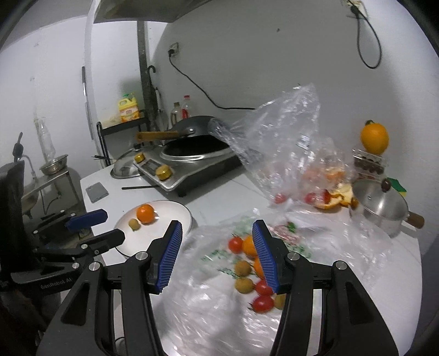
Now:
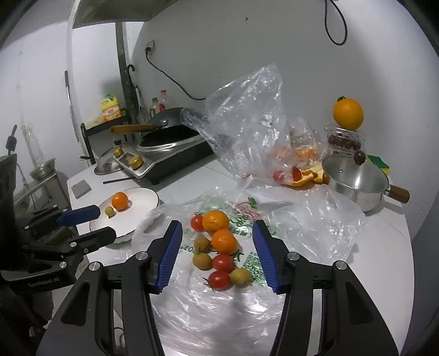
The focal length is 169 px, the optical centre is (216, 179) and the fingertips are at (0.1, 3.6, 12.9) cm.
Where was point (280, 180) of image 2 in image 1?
[312, 202]
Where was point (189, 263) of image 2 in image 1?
[230, 287]
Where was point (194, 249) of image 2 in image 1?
[234, 272]
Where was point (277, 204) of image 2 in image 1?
[315, 230]
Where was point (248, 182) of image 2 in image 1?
[287, 206]
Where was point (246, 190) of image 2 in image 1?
[286, 214]
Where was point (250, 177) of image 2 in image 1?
[289, 200]
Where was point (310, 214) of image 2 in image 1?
[347, 242]
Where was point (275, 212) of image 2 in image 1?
[315, 238]
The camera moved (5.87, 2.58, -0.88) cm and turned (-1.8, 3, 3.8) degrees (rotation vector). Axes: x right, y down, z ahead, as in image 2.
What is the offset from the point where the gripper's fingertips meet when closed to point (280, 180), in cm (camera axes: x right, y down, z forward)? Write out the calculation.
Same point in image 1: (312, 202)
Lens distortion: too large to triangulate
Estimated depth ≈ 35.4 cm
Right of the camera ≈ 14.0 cm
Down from the camera ≈ 0.2 cm
Offset = (right, down, depth) − fingertips = (14.0, 0.2, 35.4) − (0.1, 3.6, 12.9) = (13.9, -3.4, 22.5) cm
Between the fingers? no
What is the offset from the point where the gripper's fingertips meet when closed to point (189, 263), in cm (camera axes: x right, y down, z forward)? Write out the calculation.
Same point in image 1: (230, 287)
Lens distortion: too large to triangulate
Estimated depth ≈ 23.1 cm
Right of the camera ≈ -4.2 cm
Down from the camera ≈ 12.8 cm
Offset = (right, down, depth) − fingertips = (-4.2, 12.8, 23.1) − (0.1, 3.6, 12.9) = (-4.3, 9.2, 10.2) cm
Between the fingers? no
